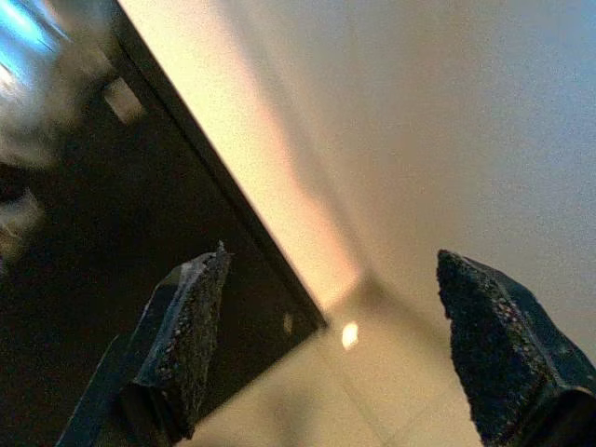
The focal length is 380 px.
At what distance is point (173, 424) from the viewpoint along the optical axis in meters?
0.077

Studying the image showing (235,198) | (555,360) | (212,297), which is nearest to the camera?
(555,360)

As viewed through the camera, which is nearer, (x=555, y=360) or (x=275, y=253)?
(x=555, y=360)

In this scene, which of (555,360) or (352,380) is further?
(352,380)

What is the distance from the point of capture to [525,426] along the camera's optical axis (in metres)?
0.072

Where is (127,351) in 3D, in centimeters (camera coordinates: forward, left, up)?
(7.5, 3.4, -2.7)

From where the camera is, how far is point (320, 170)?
0.820 meters

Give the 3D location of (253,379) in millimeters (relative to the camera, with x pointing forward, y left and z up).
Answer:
(1023, 123, -444)

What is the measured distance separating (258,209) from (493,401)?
31.77 inches

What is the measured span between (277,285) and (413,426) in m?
0.432

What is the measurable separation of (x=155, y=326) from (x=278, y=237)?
2.721ft

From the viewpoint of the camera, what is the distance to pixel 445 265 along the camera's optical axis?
0.109 meters

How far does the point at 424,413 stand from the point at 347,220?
447 millimetres

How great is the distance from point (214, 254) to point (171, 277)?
1.6 centimetres

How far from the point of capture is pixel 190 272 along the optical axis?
0.305ft

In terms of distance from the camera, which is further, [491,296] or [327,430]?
[327,430]

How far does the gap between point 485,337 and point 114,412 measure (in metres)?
0.079

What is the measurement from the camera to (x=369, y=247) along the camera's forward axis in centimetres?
80.8

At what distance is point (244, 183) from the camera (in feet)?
2.802

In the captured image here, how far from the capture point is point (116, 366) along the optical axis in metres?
0.073

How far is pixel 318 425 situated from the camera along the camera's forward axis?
2.879 ft

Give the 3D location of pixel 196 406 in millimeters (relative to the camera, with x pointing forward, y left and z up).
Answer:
(89, 24, -45)

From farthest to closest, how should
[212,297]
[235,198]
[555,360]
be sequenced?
[235,198], [212,297], [555,360]
